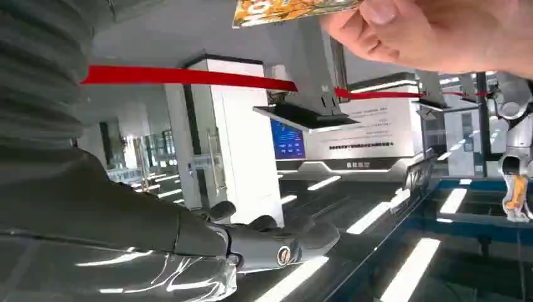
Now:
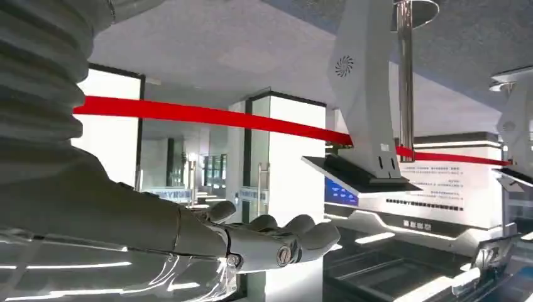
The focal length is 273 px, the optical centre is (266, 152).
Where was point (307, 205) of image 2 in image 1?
[260, 162]
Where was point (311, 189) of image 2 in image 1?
[262, 147]
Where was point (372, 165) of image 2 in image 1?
[316, 105]
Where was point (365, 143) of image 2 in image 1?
[308, 86]
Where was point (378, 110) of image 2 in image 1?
[315, 54]
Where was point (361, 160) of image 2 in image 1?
[306, 102]
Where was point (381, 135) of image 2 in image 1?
[320, 77]
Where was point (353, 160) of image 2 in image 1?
[299, 103]
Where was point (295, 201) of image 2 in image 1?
[250, 159]
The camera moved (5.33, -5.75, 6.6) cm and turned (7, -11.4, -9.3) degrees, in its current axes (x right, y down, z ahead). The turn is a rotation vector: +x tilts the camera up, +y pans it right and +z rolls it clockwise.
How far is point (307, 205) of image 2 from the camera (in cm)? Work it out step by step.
Same point in image 1: (260, 162)
Lens distortion: small
With the camera's turn undone = (260, 162) rotated by (-7, 11.4, 9.3) degrees = (311, 199)
Disparity in y = 199 - 205 = -6 px, too small to triangulate
Depth ≈ 347.4 cm
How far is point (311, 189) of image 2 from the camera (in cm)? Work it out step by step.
Same point in image 1: (262, 147)
Lens distortion: small
With the camera's turn undone = (262, 147) rotated by (-7, 11.4, 9.3) degrees = (315, 185)
Disparity in x = 315 - 311 = 4 px, too small to triangulate
Depth ≈ 352.8 cm
